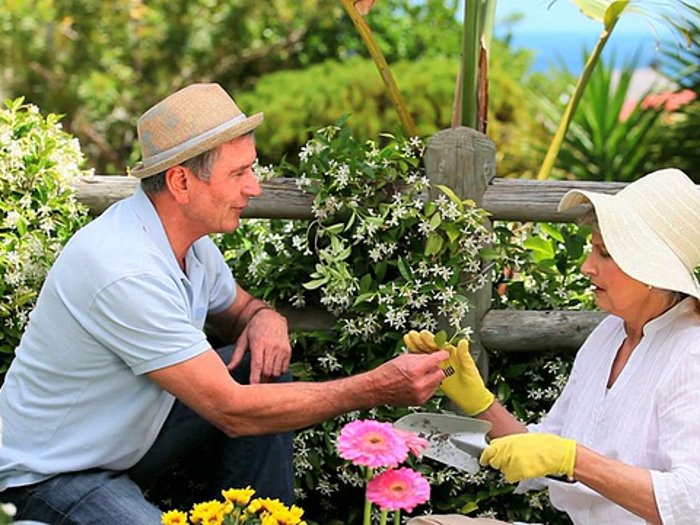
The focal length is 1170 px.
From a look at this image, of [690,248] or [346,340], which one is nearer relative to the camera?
[690,248]

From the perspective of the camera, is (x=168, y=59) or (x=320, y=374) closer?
(x=320, y=374)

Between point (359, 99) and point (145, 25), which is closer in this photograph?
point (359, 99)

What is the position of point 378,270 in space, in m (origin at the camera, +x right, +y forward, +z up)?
(0.07, 3.09, -0.02)

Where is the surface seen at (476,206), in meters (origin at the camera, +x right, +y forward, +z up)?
(0.34, 3.15, 0.15)

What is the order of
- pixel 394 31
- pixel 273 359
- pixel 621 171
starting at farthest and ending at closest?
pixel 394 31 > pixel 621 171 > pixel 273 359

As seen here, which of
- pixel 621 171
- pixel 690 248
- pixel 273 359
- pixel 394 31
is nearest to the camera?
pixel 690 248

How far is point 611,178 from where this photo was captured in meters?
7.55

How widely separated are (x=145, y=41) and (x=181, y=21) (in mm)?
372

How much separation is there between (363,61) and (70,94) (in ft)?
8.32

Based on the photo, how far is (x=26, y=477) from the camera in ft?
8.04

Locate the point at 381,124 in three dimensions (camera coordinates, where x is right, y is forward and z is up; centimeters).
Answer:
(23, 868, 102)

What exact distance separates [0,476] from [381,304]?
104 cm

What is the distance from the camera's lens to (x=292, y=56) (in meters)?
10.5

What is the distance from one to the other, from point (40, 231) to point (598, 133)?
4.97m

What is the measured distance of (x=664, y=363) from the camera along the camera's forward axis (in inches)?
90.8

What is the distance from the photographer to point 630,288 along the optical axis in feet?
7.68

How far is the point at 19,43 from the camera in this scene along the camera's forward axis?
993 centimetres

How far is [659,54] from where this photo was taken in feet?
29.2

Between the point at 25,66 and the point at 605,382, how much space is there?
853 cm

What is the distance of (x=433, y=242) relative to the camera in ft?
9.91

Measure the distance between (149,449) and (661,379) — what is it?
1137 millimetres

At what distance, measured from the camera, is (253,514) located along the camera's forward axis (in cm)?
203
